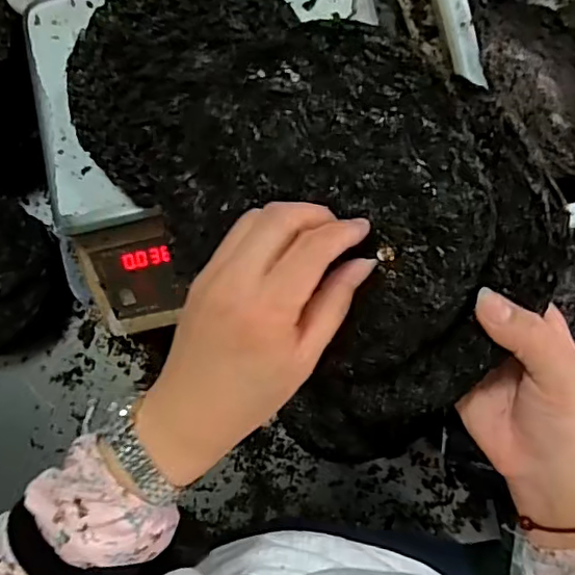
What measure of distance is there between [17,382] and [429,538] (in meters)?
0.61

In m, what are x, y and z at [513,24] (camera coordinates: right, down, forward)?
(0.204, -0.237, 0.543)

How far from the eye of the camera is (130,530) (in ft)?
0.96

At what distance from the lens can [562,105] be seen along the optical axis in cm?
52.0

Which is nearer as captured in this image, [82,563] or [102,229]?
[82,563]

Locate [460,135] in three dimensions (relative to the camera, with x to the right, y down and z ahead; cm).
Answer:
(8.5, -7.5, 29.5)

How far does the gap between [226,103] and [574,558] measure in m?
0.33

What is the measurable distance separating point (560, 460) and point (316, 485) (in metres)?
0.49

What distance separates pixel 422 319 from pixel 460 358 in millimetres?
34

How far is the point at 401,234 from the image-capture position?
1.034ft

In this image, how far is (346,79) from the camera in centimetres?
31.5

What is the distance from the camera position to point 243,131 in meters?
0.35

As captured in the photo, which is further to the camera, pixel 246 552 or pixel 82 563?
pixel 246 552

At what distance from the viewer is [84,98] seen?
0.51 m

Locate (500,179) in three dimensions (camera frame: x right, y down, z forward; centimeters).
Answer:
(10.9, -5.5, 30.4)

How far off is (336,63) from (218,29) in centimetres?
23.4

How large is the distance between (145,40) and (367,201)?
308mm

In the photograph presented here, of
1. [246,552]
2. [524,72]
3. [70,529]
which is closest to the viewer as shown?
[70,529]

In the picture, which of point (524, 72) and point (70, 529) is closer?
point (70, 529)

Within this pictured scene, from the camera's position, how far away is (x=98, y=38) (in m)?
0.52

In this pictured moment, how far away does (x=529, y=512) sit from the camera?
0.35m

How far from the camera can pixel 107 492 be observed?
29.4cm

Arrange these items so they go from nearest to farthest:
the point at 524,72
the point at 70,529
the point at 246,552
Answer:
the point at 70,529
the point at 246,552
the point at 524,72
